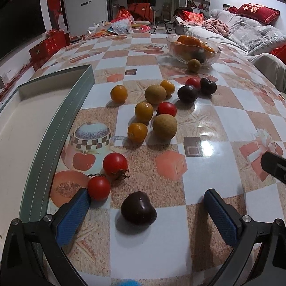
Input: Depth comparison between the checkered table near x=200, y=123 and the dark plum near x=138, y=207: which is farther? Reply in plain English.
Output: Of the checkered table near x=200, y=123 and the dark plum near x=138, y=207, the more distant from the viewpoint is the checkered table.
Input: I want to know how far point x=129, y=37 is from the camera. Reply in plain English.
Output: The photo places point x=129, y=37 at a depth of 0.38 m.
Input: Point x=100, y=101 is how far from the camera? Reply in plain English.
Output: In this image, the depth of point x=100, y=101 is roughly 0.18 m.
